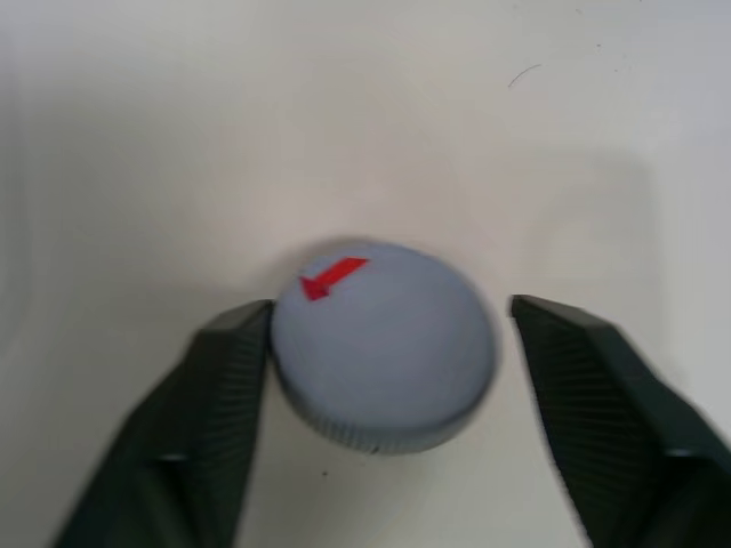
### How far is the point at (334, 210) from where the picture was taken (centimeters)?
12.9 cm.

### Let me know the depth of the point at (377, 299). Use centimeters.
9.0 cm.

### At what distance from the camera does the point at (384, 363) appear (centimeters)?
8.3 cm.

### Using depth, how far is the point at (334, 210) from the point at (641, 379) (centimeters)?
8.7 cm.

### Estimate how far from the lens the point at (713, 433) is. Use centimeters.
6.0 cm.

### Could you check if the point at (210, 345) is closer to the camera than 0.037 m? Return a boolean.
False

